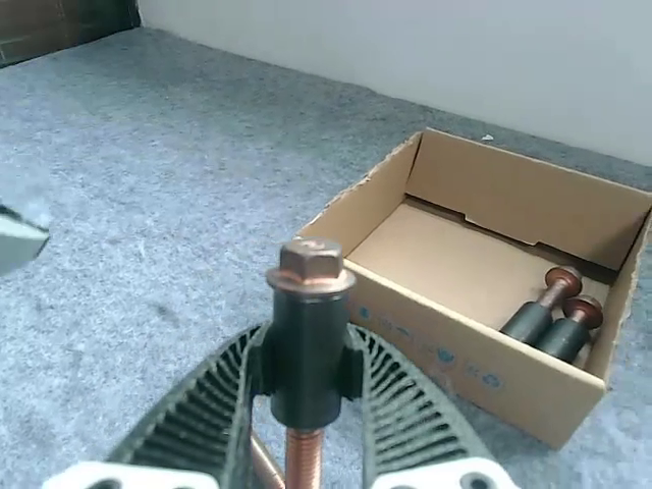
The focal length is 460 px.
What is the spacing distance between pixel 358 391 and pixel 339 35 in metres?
0.478

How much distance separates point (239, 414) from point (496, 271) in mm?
236

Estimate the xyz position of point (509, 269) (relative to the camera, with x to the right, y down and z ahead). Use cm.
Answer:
(11.0, 1.6, 29.3)

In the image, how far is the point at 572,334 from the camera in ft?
0.767

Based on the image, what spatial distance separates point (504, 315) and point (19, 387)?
10.17 inches

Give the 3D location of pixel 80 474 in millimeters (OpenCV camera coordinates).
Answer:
(-39, 34, 69)

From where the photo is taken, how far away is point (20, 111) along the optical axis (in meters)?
0.471

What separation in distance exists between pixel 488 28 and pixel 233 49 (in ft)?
1.119

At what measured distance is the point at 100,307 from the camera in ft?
0.881

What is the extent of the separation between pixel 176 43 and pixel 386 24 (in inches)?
12.80

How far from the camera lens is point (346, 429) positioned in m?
0.213

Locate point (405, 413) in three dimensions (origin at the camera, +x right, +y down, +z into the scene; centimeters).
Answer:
(1.3, 3.3, 8.9)

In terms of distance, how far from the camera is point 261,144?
42.1 cm

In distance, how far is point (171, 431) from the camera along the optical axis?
0.082 m

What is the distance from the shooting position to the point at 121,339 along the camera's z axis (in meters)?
0.251

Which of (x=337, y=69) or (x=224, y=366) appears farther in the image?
(x=337, y=69)

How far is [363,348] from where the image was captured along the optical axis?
4.35 inches

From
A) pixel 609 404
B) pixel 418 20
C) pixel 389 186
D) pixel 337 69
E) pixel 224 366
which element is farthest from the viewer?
pixel 337 69

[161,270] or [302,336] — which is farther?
[161,270]

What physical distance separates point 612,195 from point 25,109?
0.535 meters

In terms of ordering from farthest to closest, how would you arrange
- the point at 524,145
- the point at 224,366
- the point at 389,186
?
the point at 524,145 → the point at 389,186 → the point at 224,366

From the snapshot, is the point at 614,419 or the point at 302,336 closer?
the point at 302,336

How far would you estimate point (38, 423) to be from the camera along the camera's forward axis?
0.701 feet
